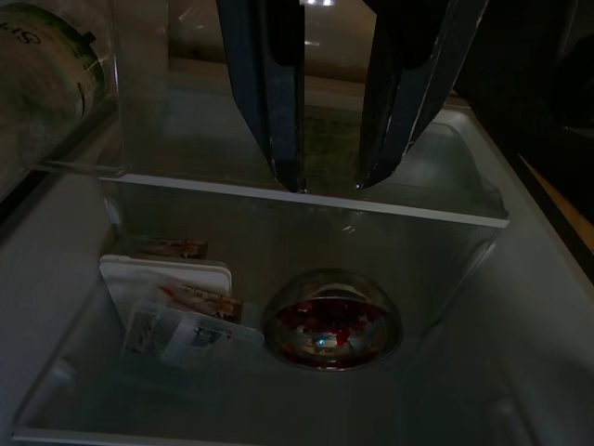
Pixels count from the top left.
[request] hey which is further back, the spot at (255,194) or the spot at (142,356)
Reply in plain English.
[reply] That's the spot at (142,356).
[request] From where the camera is, is the spot at (504,227) the more distant one compared to the spot at (251,80)? True or false?
[reply] True
[request] distance camera the spot at (247,58)
Answer in millimetres. Reply in plain English.
[reply] It's about 67mm away.
[request] Work out how far the spot at (231,22) is from the camera's viewpoint. Answer in millimetres. Reply in plain English.
[reply] 64mm, roughly.
[request] At what distance from the camera does the spot at (302,321) appear, in millimetres? Reply in plain English.
[reply] The depth is 491mm.
